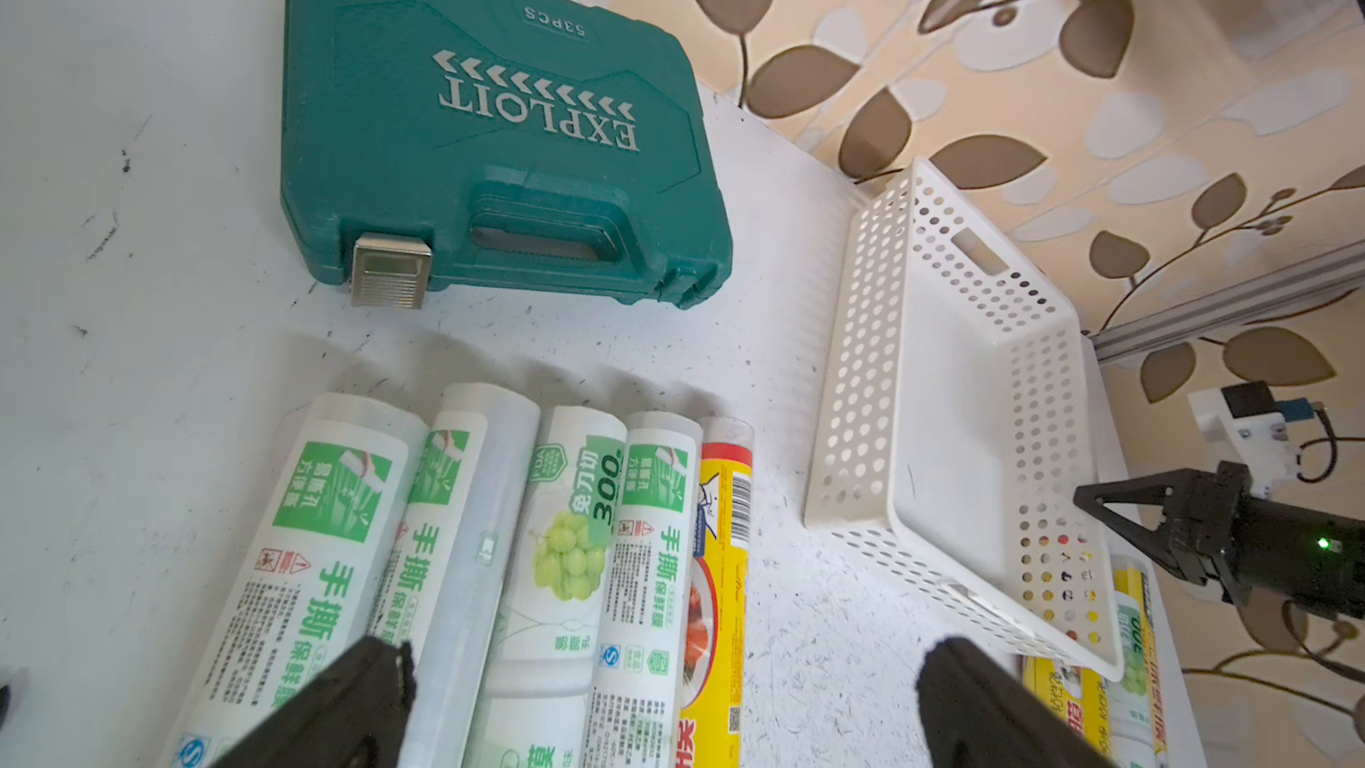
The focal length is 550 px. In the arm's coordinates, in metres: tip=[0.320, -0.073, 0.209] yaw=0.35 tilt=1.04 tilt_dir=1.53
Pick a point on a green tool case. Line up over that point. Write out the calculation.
Green tool case: pixel (491, 115)
Where the gripper would land: (456, 652)
Gap right in the picture ≈ -0.024 m (as if seen from straight overhead; perspective puts the point's pixel right of the landing spot)
Gap up in the picture ≈ 0.239 m
Picture right, in the arm's axes = (cos(yaw), sin(yaw)) = (cos(0.35), sin(0.35)) = (0.939, 0.343)
Picture up, in the arm's axes = (-sin(yaw), cos(yaw)) = (-0.343, 0.939)
Move = gap right · picture right + gap up · picture up = -0.024 · (0.939, 0.343) + 0.239 · (-0.343, 0.939) = (-0.105, 0.216) m
Target = tip + move = (0.320, -0.073) + (-0.105, 0.216) = (0.215, 0.143) m
Length of the move = √((-0.105)² + 0.216²) = 0.240 m
Lined up already (within 0.02 m)? 0.240 ≥ 0.02, so no
